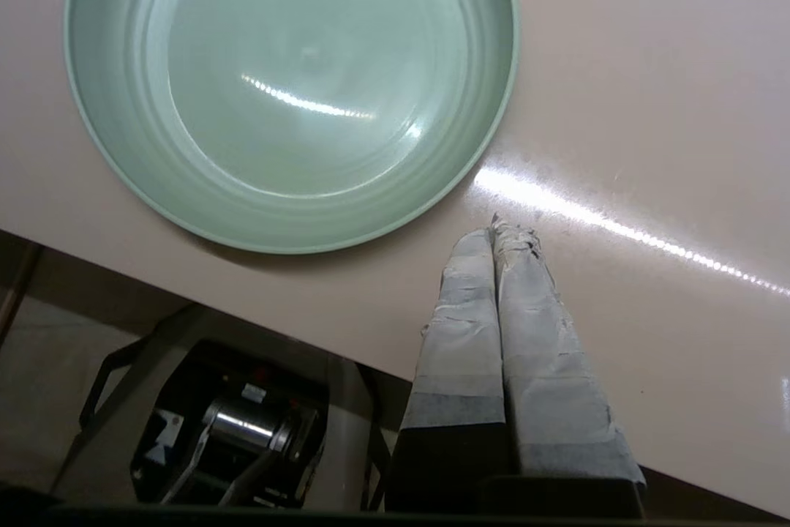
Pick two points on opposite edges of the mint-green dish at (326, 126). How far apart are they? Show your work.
Actual span ≈ 17.6 cm
Edge pixels: (87, 126), (496, 126)
Span in the image = 496 - 87 = 409 px
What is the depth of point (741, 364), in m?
0.23
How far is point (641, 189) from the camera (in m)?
0.23
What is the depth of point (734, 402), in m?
0.23
